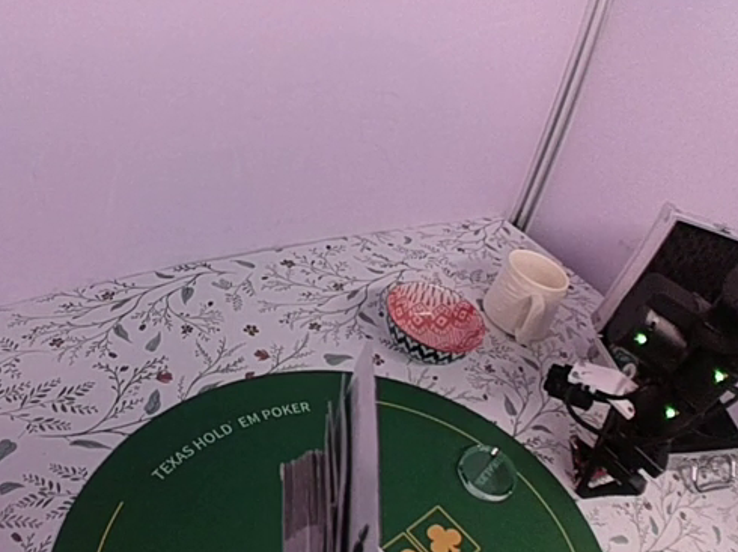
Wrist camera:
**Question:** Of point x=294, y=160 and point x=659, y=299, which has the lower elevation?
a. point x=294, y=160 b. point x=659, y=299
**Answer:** a

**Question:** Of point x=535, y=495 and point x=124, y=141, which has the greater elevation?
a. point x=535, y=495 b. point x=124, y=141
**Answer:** b

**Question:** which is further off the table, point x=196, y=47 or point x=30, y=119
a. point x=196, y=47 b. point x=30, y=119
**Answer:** a

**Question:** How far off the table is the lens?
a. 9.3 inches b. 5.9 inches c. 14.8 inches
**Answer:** c

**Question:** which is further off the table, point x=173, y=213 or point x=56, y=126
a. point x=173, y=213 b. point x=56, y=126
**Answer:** b

